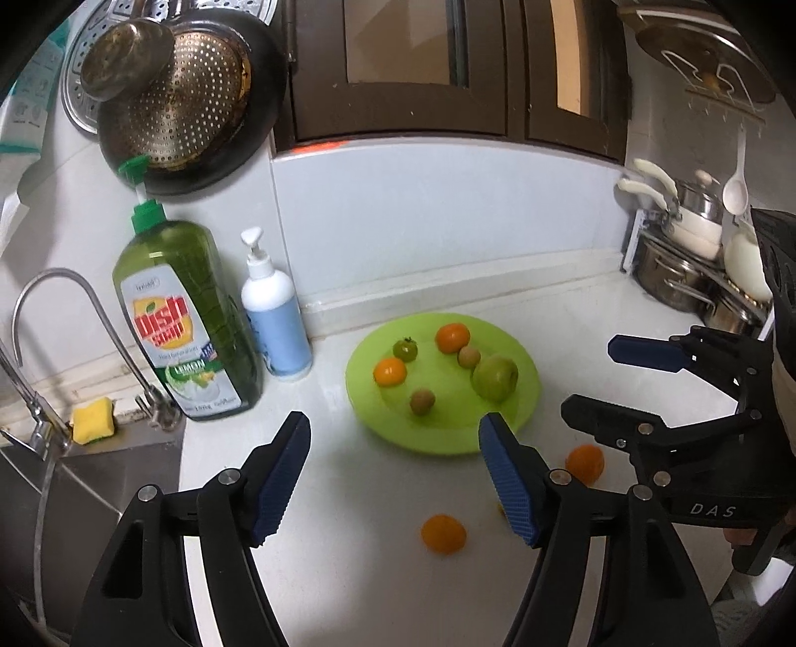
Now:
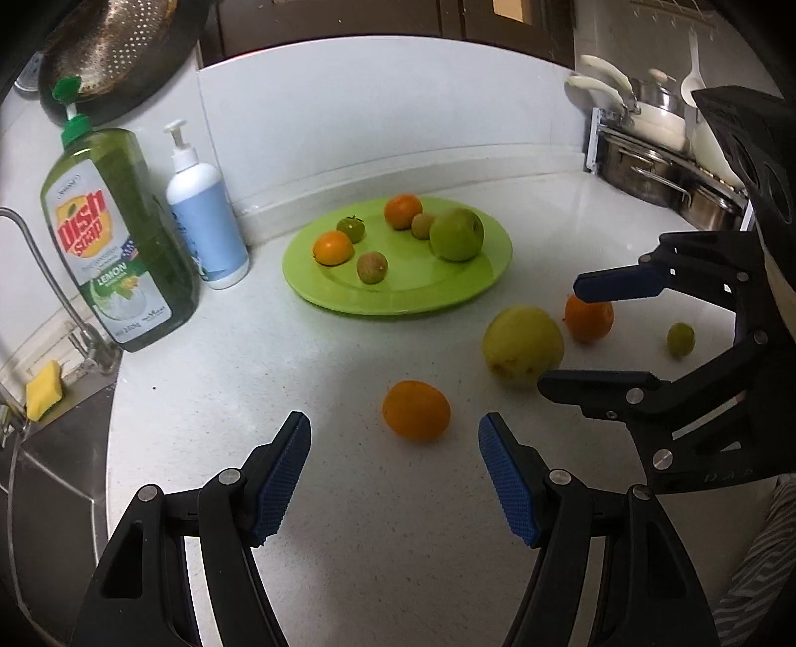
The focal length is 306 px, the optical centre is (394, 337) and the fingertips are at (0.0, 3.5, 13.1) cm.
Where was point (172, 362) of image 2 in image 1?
[236, 441]
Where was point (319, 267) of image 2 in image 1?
[376, 386]
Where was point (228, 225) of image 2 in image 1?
[299, 334]
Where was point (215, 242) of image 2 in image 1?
[286, 348]
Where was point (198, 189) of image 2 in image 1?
[274, 305]
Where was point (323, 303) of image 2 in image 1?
[377, 429]
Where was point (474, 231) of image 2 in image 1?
[511, 378]
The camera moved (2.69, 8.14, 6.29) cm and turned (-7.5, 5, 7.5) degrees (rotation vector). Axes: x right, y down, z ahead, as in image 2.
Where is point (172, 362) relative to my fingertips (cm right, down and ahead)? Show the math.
Match in image 1: (236, 441)
Lens distortion: too large to triangulate
Depth by eye ≈ 22.5 cm
Right of the camera ≈ -20.2 cm
Down from the camera ≈ 2.2 cm
Offset = (right, down, depth) - fingertips = (-20.2, 2.2, 22.5) - (0.0, 3.5, 13.1) = (-20.2, -1.3, 9.4) cm
Between the fingers? no
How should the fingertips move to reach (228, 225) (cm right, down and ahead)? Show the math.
Match in image 1: (299, 334)
Lens distortion: too large to triangulate
Depth by eye ≈ 25.9 cm
Right of the camera ≈ -16.6 cm
Down from the camera ≈ -11.2 cm
Offset = (right, down, depth) - fingertips = (-16.6, -11.2, 25.9) - (0.0, 3.5, 13.1) = (-16.6, -14.7, 12.8) cm
Between the fingers? no
